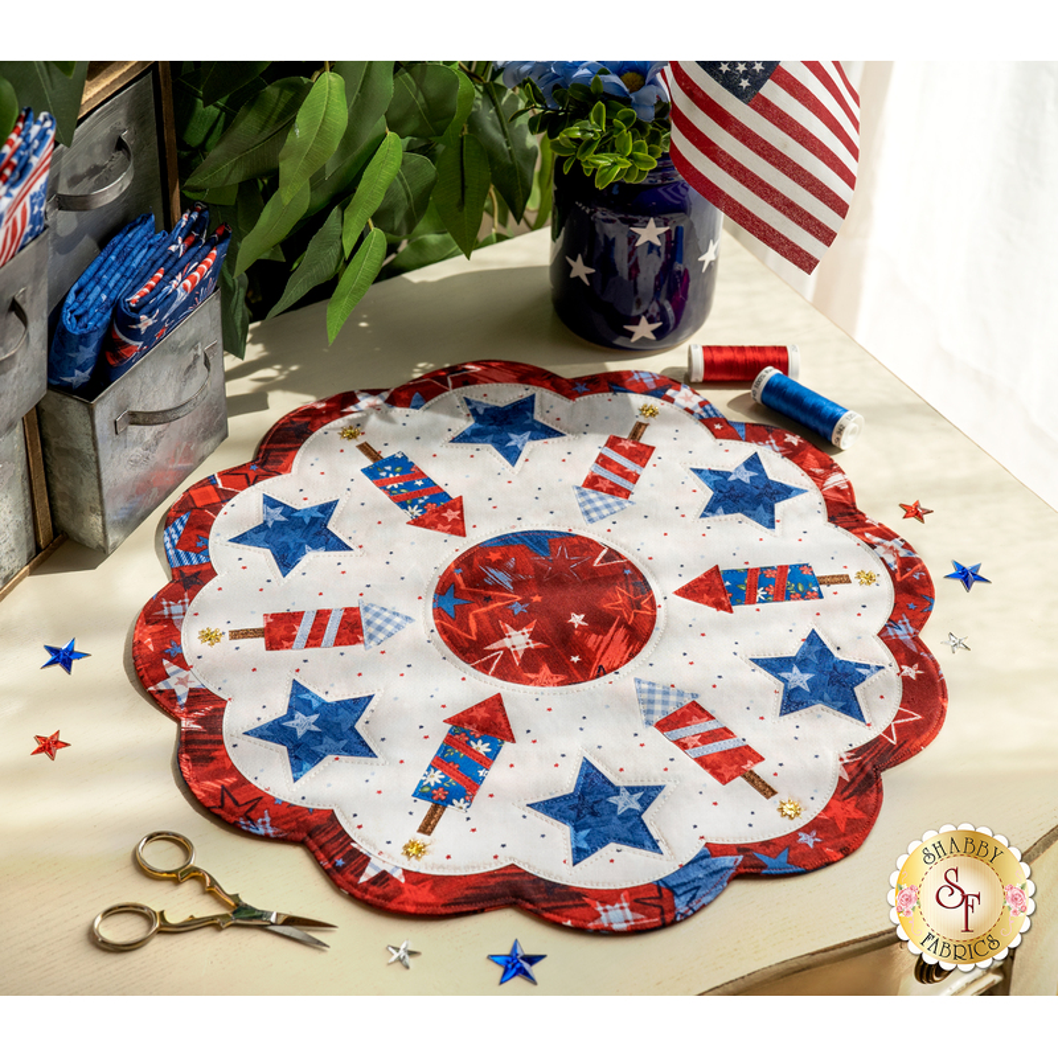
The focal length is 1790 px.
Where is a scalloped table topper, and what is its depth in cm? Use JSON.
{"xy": [537, 646], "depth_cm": 85.7}
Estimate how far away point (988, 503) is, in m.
0.943
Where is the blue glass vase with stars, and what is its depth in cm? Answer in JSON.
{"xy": [632, 258], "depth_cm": 99.8}
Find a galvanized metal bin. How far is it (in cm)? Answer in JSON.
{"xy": [135, 433], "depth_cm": 88.6}
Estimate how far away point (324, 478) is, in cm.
94.1
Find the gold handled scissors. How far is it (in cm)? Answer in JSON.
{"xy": [195, 923], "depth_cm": 74.8}
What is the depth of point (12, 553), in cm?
86.3
